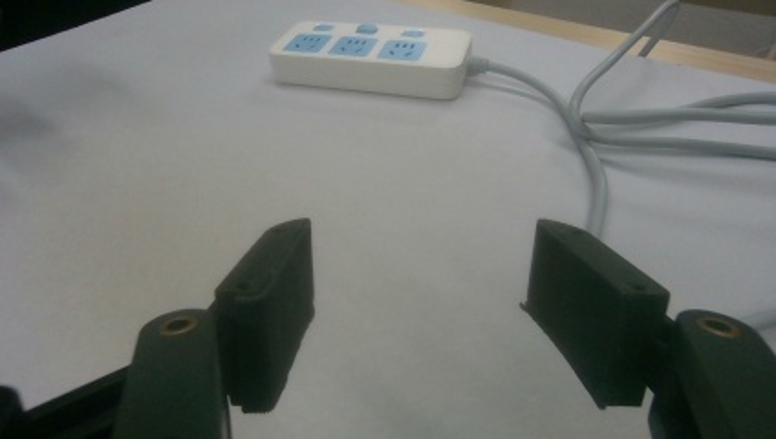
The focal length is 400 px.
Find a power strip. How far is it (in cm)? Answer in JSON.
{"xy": [376, 57], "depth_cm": 31.5}
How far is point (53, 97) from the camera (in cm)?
36.0
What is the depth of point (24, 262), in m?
0.231
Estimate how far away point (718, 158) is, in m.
0.258
